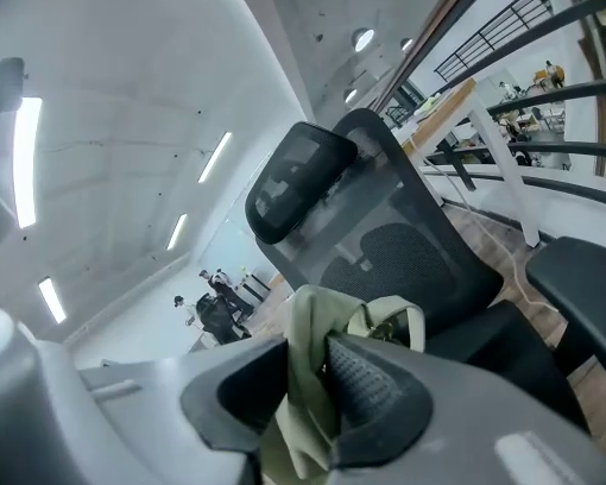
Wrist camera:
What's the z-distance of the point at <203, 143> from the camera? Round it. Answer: 365cm
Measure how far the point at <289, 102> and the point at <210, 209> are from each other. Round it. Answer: 346cm
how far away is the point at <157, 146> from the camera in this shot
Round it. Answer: 263cm
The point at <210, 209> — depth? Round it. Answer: 477cm
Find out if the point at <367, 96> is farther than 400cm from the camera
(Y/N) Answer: Y
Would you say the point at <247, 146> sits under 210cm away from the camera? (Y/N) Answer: N
